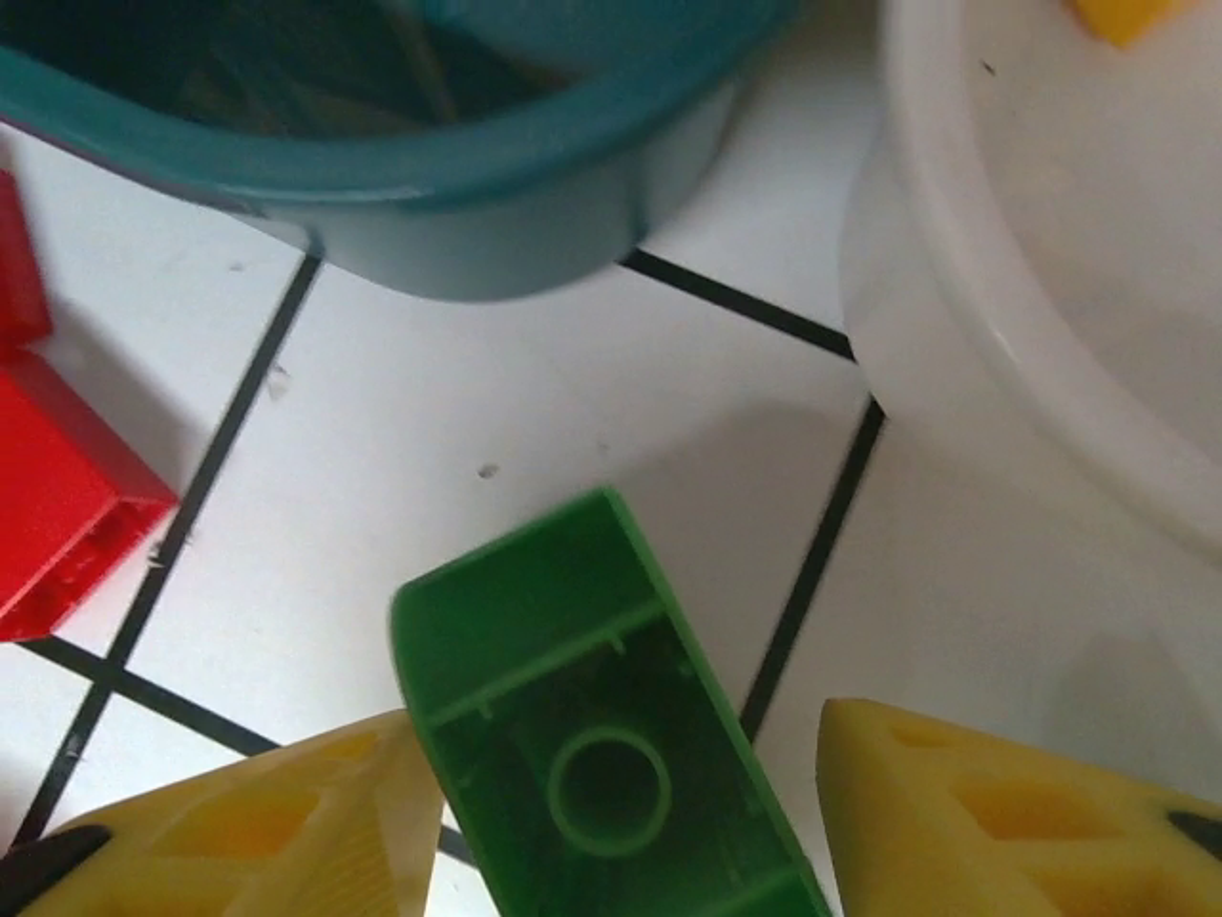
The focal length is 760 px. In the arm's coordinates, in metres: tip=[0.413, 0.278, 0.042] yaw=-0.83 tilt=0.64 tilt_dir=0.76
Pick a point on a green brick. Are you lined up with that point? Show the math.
Green brick: at (592, 746)
Going straight down, the gripper lands at: (627, 745)
Offset right in the image ≈ -0.003 m
Offset up in the image ≈ 0.003 m
Image right, in the arm's axes = (cos(yaw), sin(yaw)) = (cos(-0.83), sin(-0.83)) = (0.675, -0.738)
Image up, in the arm's axes = (-sin(yaw), cos(yaw)) = (0.738, 0.675)
Move = offset right × image right + offset up × image up = -0.003 × (0.675, -0.738) + 0.003 × (0.738, 0.675) = (0.000, 0.004) m
Target = tip + move = (0.413, 0.278) + (0.000, 0.004) = (0.413, 0.282) m
Distance to move = √(0.000² + 0.004²) = 0.004 m
Lined up (within 0.02 m)? 0.004 < 0.02, so yes
